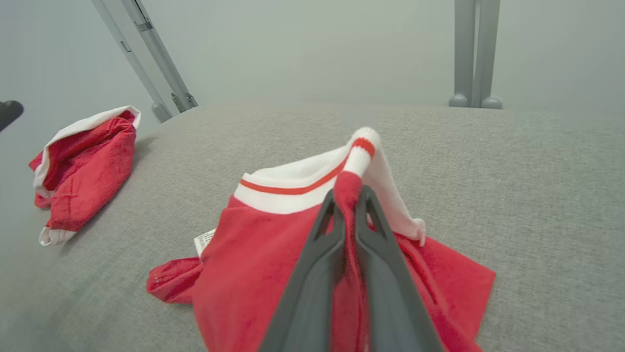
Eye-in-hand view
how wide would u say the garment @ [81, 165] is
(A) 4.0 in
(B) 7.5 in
B
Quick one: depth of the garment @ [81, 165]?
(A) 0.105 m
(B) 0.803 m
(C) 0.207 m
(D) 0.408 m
D
